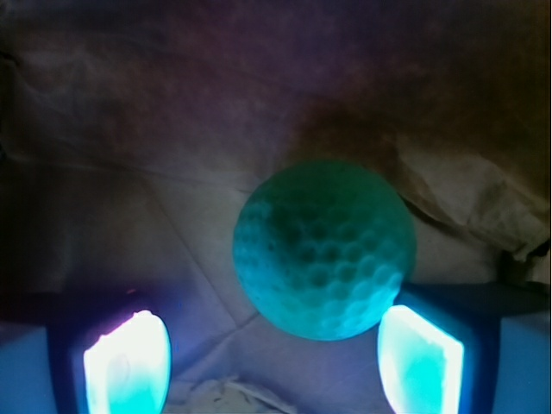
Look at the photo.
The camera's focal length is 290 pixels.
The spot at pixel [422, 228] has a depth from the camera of 0.083 m.
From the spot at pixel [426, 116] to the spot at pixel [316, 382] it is 0.069 m.
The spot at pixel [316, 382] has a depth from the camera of 0.071 m.
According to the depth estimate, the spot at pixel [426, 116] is 0.062 m from the camera.
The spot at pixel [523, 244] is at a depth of 0.064 m.
